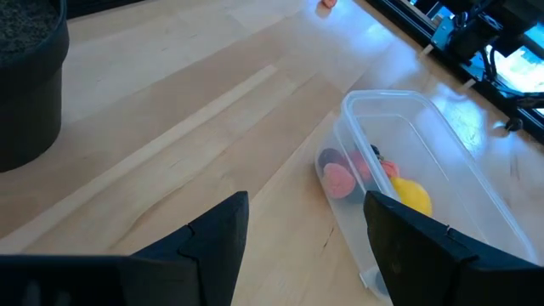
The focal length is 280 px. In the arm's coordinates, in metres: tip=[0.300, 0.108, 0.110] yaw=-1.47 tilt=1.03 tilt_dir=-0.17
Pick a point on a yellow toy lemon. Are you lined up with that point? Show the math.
Yellow toy lemon: at (412, 194)
Spot straight below the gripper: (217, 272)
Error right in the image ~ 0.166 m
Error up in the image ~ 0.076 m
Image right, in the arm's axes = (cos(yaw), sin(yaw)) = (cos(-1.47), sin(-1.47)) = (0.101, -0.995)
Image up, in the arm's axes = (-sin(yaw), cos(yaw)) = (0.995, 0.101)
Move = error right * image right + error up * image up = 0.166 * (0.101, -0.995) + 0.076 * (0.995, 0.101) = (0.092, -0.157) m
New position = tip + move = (0.300, 0.108) + (0.092, -0.157) = (0.392, -0.049) m
Distance to move = sqrt(0.092**2 + (-0.157)**2) = 0.182 m
Lined up (within 0.02 m)? 0.182 >= 0.02, so no
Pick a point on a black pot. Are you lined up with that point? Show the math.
Black pot: at (31, 73)
Spot straight below the gripper: (217, 272)
Error right in the image ~ -0.122 m
Error up in the image ~ 0.059 m
Image right, in the arm's axes = (cos(yaw), sin(yaw)) = (cos(-1.47), sin(-1.47)) = (0.101, -0.995)
Image up, in the arm's axes = (-sin(yaw), cos(yaw)) = (0.995, 0.101)
Move = error right * image right + error up * image up = -0.122 * (0.101, -0.995) + 0.059 * (0.995, 0.101) = (0.046, 0.127) m
New position = tip + move = (0.300, 0.108) + (0.046, 0.127) = (0.346, 0.235) m
Distance to move = sqrt(0.046**2 + 0.127**2) = 0.135 m
Lined up (within 0.02 m)? 0.135 >= 0.02, so no
